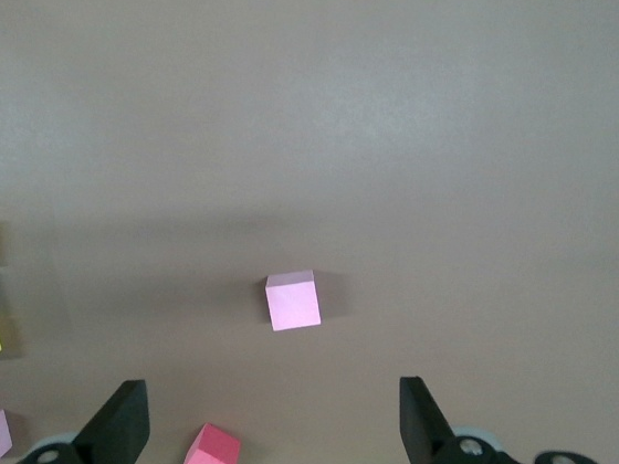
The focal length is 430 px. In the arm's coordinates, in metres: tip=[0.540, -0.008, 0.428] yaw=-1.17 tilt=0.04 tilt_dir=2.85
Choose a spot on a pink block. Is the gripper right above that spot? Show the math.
Pink block: at (292, 295)
Where the gripper would land: (301, 222)
Error right in the image: about -0.012 m
Error up in the image: about -0.086 m
Image right, in the arm's axes = (cos(yaw), sin(yaw)) = (cos(-1.17), sin(-1.17)) = (0.390, -0.921)
Image up, in the arm's axes = (-sin(yaw), cos(yaw)) = (0.921, 0.390)
Move = error right * image right + error up * image up = -0.012 * (0.390, -0.921) + (-0.086) * (0.921, 0.390) = (-0.084, -0.022) m
New position = tip + move = (0.540, -0.008) + (-0.084, -0.022) = (0.456, -0.030) m
Length of the move = sqrt((-0.084)^2 + (-0.022)^2) = 0.087 m
Lined up (within 0.02 m)? 0.087 >= 0.02, so no
